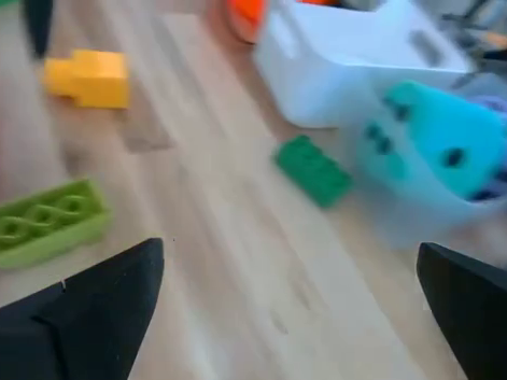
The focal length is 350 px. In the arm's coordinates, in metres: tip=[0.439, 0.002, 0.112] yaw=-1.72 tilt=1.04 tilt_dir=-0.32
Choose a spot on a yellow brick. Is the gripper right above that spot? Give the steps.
Yellow brick: at (87, 79)
Spot straight below the gripper: (215, 351)
Offset right in the image ≈ -0.117 m
Offset up in the image ≈ 0.171 m
Image right, in the arm's axes = (cos(yaw), sin(yaw)) = (cos(-1.72), sin(-1.72)) = (-0.149, -0.989)
Image up, in the arm's axes = (-sin(yaw), cos(yaw)) = (0.989, -0.149)
Move = offset right · image right + offset up · image up = -0.117 · (-0.149, -0.989) + 0.171 · (0.989, -0.149) = (0.187, 0.090) m
Goal = tip + move = (0.439, 0.002) + (0.187, 0.090) = (0.626, 0.092) m
Length of the move = √(0.187² + 0.090²) = 0.208 m
Lined up (within 0.02 m)? 0.208 ≥ 0.02, so no
